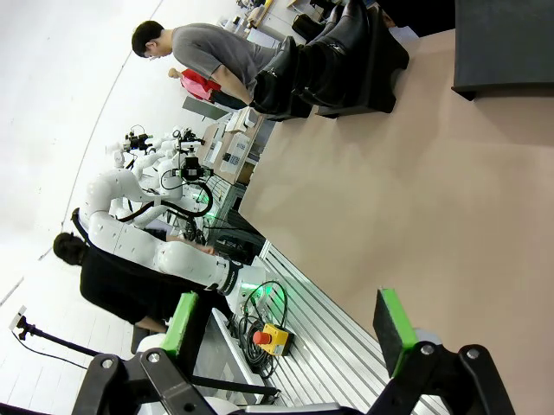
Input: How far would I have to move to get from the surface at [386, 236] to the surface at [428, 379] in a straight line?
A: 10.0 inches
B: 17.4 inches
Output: B
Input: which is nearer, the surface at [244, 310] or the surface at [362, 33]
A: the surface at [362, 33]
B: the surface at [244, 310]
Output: A
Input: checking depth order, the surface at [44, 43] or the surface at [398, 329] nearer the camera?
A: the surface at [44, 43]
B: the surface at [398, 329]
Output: B
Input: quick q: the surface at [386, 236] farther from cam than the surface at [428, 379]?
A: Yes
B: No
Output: A
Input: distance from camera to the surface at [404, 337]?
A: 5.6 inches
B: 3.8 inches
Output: B
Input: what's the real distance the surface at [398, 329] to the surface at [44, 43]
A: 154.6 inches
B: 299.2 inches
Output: A
